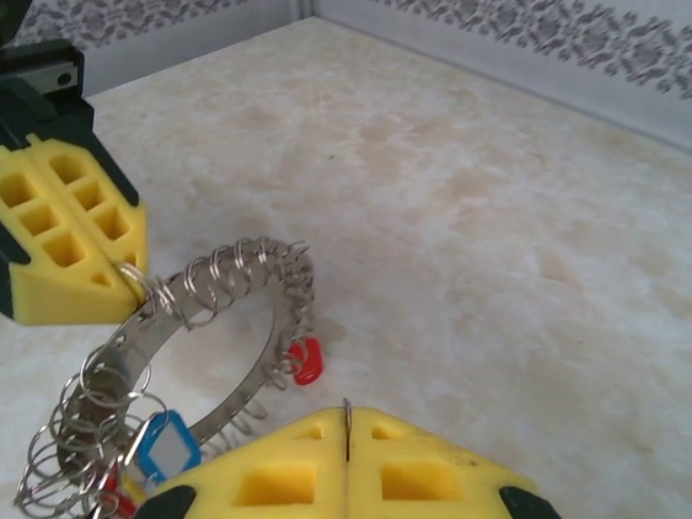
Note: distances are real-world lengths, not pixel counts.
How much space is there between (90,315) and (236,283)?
0.172 ft

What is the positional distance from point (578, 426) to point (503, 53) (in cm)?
51.9

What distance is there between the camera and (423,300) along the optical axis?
1.244 ft

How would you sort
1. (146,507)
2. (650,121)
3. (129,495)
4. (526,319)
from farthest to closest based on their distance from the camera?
(650,121)
(526,319)
(129,495)
(146,507)

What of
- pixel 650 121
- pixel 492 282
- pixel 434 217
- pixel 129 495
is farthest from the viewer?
pixel 650 121

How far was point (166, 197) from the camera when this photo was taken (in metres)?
0.483

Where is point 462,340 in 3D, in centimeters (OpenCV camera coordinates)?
(8.5, 5.8, 35.2)

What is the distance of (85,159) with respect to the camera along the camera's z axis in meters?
0.170

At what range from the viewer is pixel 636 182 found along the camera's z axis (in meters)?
0.472

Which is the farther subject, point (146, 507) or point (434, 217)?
point (434, 217)

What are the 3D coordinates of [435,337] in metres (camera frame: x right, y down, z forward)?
(0.066, 0.057, 0.354)

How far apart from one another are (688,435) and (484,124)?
377 mm

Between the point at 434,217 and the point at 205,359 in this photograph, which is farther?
the point at 434,217

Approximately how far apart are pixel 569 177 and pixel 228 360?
370 millimetres

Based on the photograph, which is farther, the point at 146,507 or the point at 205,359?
the point at 205,359

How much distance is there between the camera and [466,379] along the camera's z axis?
0.329m

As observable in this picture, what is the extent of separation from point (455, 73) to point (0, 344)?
1.956ft

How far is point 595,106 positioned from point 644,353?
371mm

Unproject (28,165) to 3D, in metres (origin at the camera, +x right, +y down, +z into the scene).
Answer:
(-0.103, -0.031, 0.156)

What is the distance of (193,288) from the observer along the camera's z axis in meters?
0.179

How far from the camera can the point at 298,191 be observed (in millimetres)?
483

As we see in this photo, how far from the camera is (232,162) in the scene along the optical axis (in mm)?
523

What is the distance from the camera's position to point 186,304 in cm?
17.8
